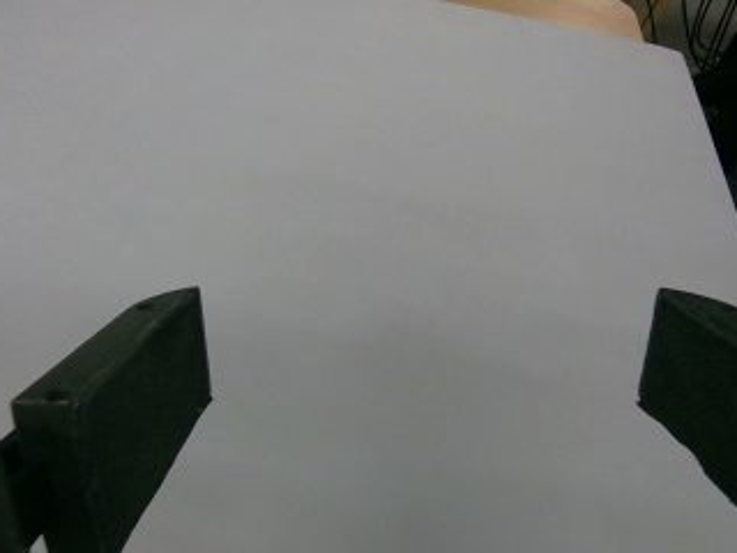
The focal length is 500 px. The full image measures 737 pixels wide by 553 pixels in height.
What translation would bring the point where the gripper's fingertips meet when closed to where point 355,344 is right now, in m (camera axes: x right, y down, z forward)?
(-0.016, 0.017, 0.059)

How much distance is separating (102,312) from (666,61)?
1.091 ft

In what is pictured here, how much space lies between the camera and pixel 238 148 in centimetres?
21.6

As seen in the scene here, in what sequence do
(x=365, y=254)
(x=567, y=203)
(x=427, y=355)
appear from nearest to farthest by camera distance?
(x=427, y=355) → (x=365, y=254) → (x=567, y=203)

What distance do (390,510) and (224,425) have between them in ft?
0.181

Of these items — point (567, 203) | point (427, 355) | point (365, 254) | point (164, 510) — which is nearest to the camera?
point (164, 510)

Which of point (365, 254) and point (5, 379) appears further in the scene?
point (365, 254)

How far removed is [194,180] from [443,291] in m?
0.109

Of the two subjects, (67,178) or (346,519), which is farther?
(67,178)

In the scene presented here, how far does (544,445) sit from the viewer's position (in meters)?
0.159

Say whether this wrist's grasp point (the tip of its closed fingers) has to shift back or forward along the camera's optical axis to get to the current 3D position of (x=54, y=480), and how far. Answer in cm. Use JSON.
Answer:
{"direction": "back", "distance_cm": 5.1}

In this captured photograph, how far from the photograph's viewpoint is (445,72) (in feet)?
0.865

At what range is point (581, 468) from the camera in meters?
0.157

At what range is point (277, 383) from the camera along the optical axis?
161 millimetres

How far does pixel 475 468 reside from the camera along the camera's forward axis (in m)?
0.153

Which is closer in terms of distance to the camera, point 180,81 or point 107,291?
point 107,291

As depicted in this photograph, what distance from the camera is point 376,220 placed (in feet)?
0.665

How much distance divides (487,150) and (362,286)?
98 mm

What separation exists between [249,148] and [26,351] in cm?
11.3

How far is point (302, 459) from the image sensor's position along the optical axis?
0.149 m

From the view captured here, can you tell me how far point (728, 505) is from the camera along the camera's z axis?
15.4cm

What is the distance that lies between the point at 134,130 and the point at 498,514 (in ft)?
0.669

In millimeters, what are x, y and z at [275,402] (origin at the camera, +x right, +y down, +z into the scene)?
(-29, 39, 158)

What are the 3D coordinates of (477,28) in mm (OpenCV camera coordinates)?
(64, -145, 291)

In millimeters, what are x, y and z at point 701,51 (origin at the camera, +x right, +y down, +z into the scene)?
(948, -640, 1389)

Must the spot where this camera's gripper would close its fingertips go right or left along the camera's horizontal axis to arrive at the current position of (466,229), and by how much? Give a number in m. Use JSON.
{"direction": "right", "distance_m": 0.029}

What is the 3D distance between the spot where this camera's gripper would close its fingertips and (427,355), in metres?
0.064
